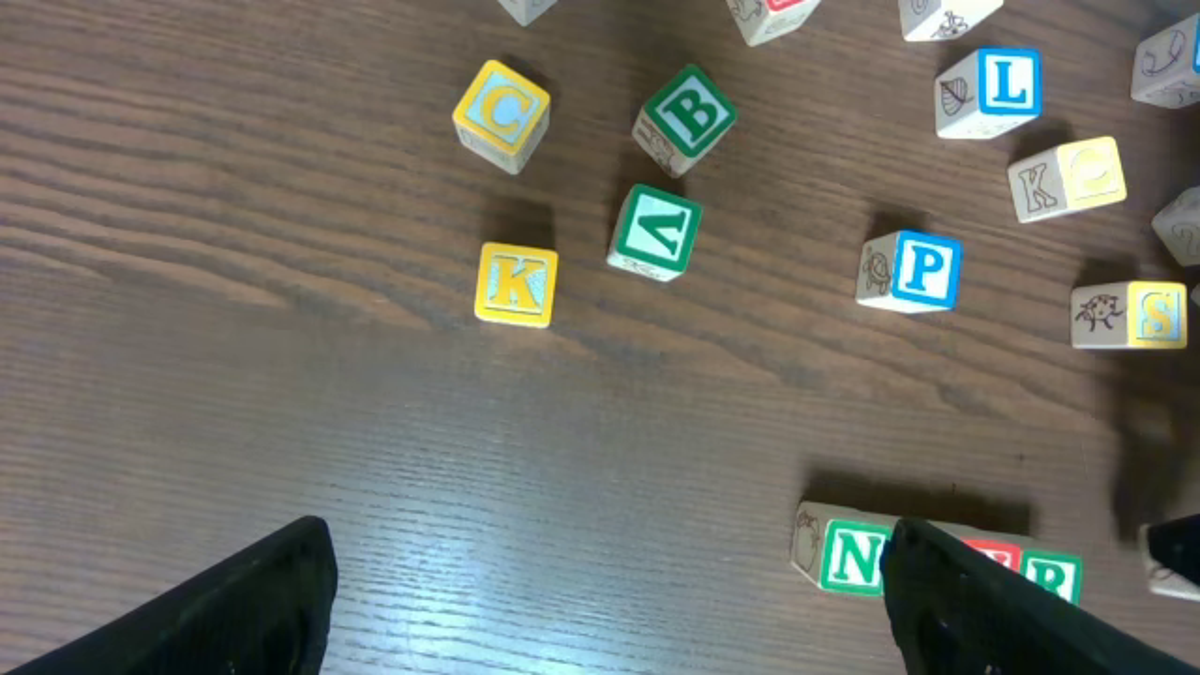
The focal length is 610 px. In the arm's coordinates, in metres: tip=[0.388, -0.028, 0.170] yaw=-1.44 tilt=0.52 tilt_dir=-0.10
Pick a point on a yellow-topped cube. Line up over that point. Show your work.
Yellow-topped cube: pixel (518, 269)
Spot straight below the gripper: (549, 434)
Error right in the picture ≈ -0.014 m
Error up in the picture ≈ 0.068 m
Picture right, in the arm's axes = (cos(yaw), sin(yaw)) = (cos(-1.44), sin(-1.44)) = (0.130, -0.991)
Picture up, in the arm's axes = (-sin(yaw), cos(yaw)) = (0.991, 0.130)
Move = error right * picture right + error up * picture up = -0.014 * (0.130, -0.991) + 0.068 * (0.991, 0.130) = (0.066, 0.023) m
Target = tip + move = (0.388, -0.028) + (0.066, 0.023) = (0.454, -0.005) m
Distance to move = sqrt(0.066^2 + 0.023^2) = 0.070 m
Already lined up (within 0.02 m)? 0.070 >= 0.02, so no
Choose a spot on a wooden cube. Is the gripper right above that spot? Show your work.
Wooden cube: pixel (989, 90)
Spot straight below the gripper: (549, 434)
Error right in the picture ≈ 0.190 m
Error up in the picture ≈ 0.153 m
Picture right, in the arm's axes = (cos(yaw), sin(yaw)) = (cos(-1.44), sin(-1.44)) = (0.130, -0.991)
Picture up, in the arm's axes = (-sin(yaw), cos(yaw)) = (0.991, 0.130)
Move = error right * picture right + error up * picture up = 0.190 * (0.130, -0.991) + 0.153 * (0.991, 0.130) = (0.176, -0.168) m
Target = tip + move = (0.388, -0.028) + (0.176, -0.168) = (0.564, -0.196) m
Distance to move = sqrt(0.176^2 + (-0.168)^2) = 0.243 m
Lined up (within 0.02 m)? 0.243 >= 0.02, so no
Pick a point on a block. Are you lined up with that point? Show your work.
Block: pixel (501, 113)
Spot straight below the gripper: (549, 434)
Error right in the picture ≈ -0.022 m
Error up in the picture ≈ 0.131 m
Picture right, in the arm's axes = (cos(yaw), sin(yaw)) = (cos(-1.44), sin(-1.44)) = (0.130, -0.991)
Picture up, in the arm's axes = (-sin(yaw), cos(yaw)) = (0.991, 0.130)
Move = error right * picture right + error up * picture up = -0.022 * (0.130, -0.991) + 0.131 * (0.991, 0.130) = (0.127, 0.039) m
Target = tip + move = (0.388, -0.028) + (0.127, 0.039) = (0.515, 0.011) m
Distance to move = sqrt(0.127^2 + 0.039^2) = 0.133 m
Lined up (within 0.02 m)? 0.133 >= 0.02, so no
